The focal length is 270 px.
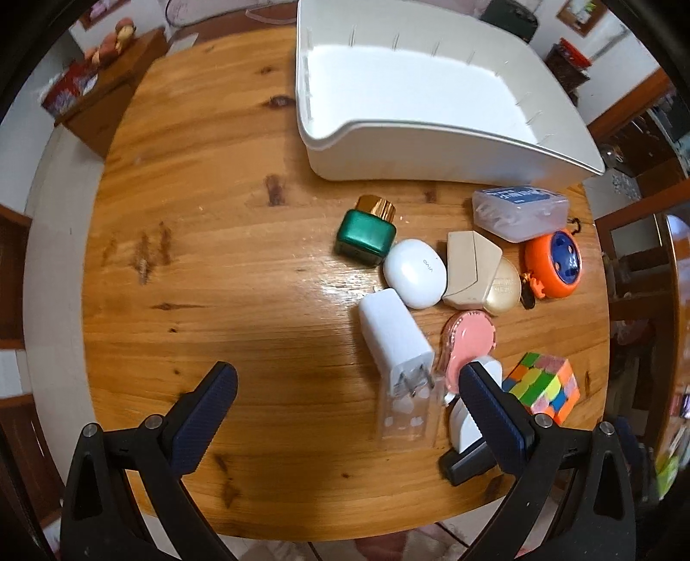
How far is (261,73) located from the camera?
0.222 meters

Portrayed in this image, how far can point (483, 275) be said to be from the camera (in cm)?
17.7

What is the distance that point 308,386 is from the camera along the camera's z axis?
192 millimetres

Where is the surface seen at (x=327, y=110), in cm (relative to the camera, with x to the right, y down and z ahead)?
(-1.9, -17.6, 21.9)

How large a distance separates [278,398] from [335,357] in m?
0.056

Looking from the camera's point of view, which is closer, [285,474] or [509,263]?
[285,474]

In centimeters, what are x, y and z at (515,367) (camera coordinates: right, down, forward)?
(16.3, 7.6, 21.0)

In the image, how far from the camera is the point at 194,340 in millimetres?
187

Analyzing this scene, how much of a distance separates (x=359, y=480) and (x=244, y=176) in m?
0.284

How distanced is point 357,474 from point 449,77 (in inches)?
17.92

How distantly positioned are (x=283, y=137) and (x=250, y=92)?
0.290 ft

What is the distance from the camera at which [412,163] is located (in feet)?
0.595

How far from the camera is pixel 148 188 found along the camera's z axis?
0.196 meters

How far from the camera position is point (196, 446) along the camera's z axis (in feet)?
0.228

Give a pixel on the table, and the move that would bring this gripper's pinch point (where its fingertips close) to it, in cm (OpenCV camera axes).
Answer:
(224, 225), offset (-10.1, -8.8, 6.9)

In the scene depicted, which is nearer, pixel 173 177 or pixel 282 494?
pixel 282 494

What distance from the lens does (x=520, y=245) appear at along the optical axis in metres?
0.224
